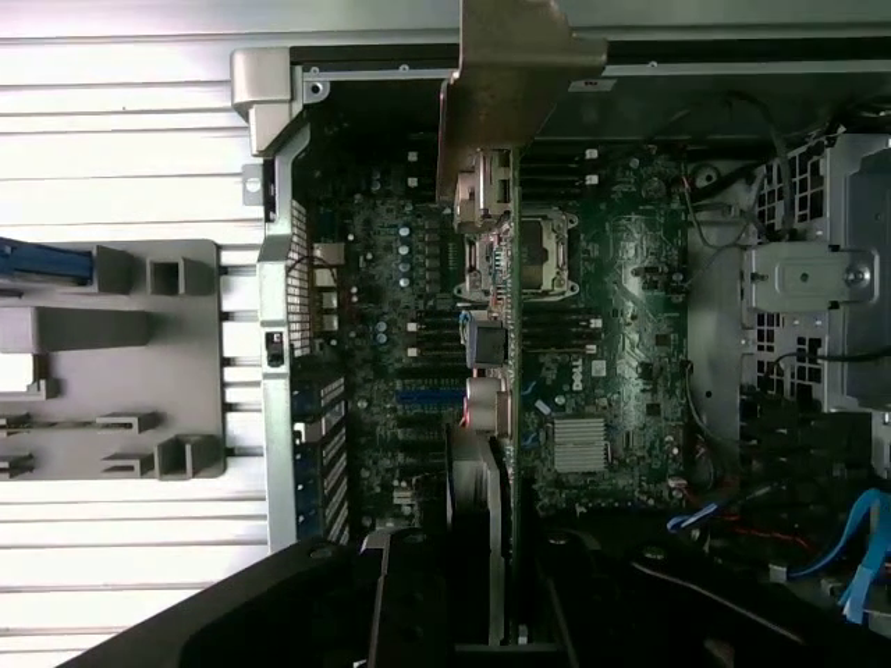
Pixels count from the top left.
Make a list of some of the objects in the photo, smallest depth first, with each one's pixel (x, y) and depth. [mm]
1. blue cable: [852, 601]; 311 mm
2. blue cable: [677, 523]; 369 mm
3. silver heat sink: [581, 446]; 456 mm
4. green motherboard: [405, 368]; 458 mm
5. green motherboard: [609, 355]; 458 mm
6. gray plastic tray: [177, 376]; 475 mm

